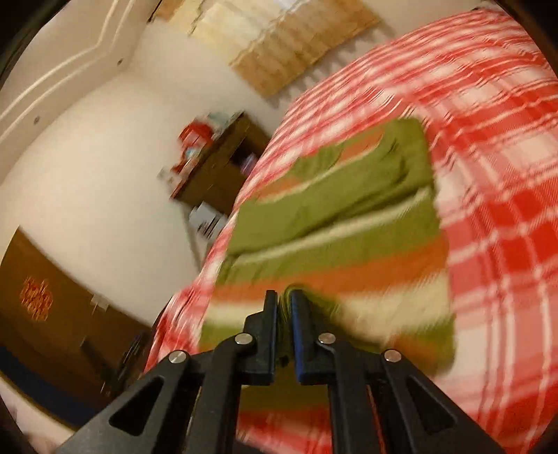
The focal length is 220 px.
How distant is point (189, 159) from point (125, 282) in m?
1.269

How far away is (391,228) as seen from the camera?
0.209m

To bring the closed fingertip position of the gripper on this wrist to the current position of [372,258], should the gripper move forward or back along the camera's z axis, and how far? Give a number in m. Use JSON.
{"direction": "forward", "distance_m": 0.080}

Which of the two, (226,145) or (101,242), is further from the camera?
(226,145)

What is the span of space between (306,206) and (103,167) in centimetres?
213.5

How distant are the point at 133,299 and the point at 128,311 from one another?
0.120m

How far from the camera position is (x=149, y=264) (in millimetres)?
1613

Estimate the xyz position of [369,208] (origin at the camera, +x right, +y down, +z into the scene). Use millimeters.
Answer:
(107, -38, 242)

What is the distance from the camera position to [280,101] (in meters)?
1.965

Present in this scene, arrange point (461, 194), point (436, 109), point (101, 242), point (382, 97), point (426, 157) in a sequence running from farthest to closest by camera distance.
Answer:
point (101, 242)
point (382, 97)
point (436, 109)
point (426, 157)
point (461, 194)

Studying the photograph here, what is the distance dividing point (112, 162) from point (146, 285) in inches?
48.57

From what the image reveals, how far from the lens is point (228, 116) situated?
223.6cm

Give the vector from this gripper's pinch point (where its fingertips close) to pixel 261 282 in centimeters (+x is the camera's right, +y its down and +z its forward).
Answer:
(-3.1, 3.0, 20.1)

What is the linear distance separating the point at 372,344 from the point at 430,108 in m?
0.377

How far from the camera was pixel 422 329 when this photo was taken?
0.441ft

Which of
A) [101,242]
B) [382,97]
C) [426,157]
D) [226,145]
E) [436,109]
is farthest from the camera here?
[226,145]

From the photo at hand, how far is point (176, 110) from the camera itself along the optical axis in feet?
6.850

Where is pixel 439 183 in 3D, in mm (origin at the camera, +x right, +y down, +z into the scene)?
(181, -64, 189)

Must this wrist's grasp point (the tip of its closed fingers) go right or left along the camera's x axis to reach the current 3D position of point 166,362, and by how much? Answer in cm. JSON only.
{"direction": "left", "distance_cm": 4.4}

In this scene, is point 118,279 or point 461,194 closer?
point 461,194

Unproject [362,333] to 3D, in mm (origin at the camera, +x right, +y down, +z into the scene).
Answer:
(75, 86, 173)

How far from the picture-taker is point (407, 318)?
150mm

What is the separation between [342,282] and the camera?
0.726 ft

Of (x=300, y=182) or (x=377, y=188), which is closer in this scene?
(x=377, y=188)

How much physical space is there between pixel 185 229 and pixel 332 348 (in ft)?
6.835

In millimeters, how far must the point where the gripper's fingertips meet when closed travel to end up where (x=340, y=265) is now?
125

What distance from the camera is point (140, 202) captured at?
5.444ft
